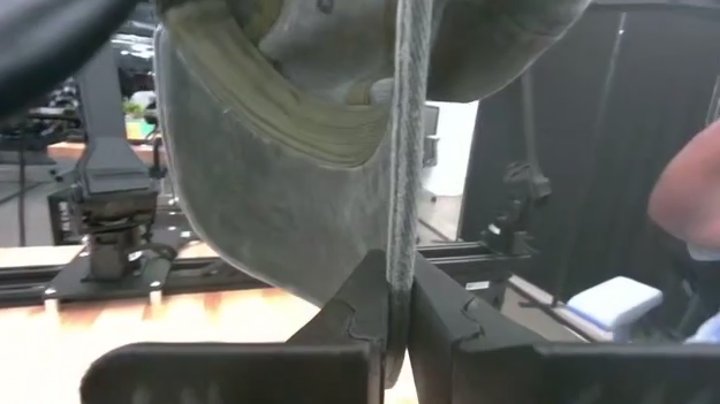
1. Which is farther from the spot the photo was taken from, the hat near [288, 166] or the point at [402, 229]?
the hat near [288, 166]
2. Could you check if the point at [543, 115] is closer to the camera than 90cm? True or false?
false
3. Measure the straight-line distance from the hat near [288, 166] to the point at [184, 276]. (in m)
0.414m
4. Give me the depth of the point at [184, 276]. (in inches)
19.5in
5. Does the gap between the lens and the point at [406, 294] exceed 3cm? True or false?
true
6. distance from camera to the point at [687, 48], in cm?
156.8cm
